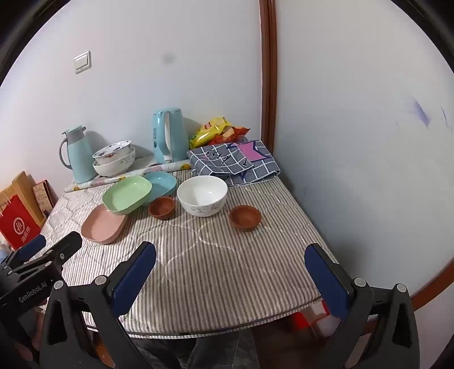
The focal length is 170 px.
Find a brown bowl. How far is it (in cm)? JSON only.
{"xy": [245, 218], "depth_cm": 40.7}
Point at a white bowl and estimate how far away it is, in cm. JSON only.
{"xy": [202, 195], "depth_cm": 45.4}
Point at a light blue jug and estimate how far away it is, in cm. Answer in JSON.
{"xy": [170, 138], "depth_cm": 56.9}
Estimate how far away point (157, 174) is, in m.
0.540
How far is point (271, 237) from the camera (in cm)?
37.0
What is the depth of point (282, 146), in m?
0.718
